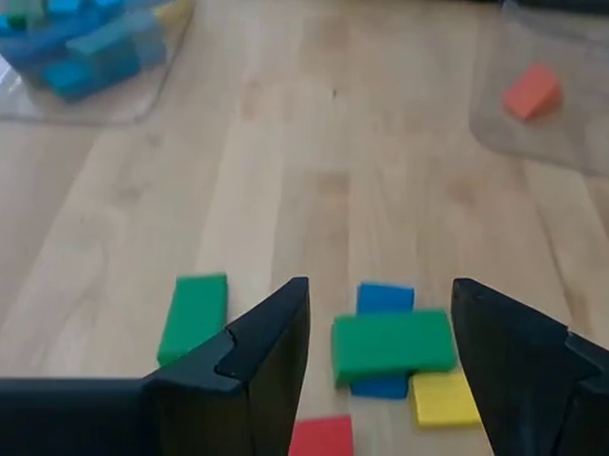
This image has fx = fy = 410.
### On the screen, to get to the red block at column 321, row 436, which vertical direction does the longer green block at column 386, row 343 need to take?
down

### For the yellow block at column 439, row 390 to come in line with the fixed gripper, does it have to move right? Return a boolean.
false

### In the frame, is the yellow block at column 439, row 390 to the right or to the left of the red block at column 321, row 436?
right

### If the gripper has to get away from the yellow block at column 439, row 390, which way should it move vertically in the image, down or up?
up

### Relative to the longer green block at column 386, row 343, is the gripper on the left side? Return a boolean.
true

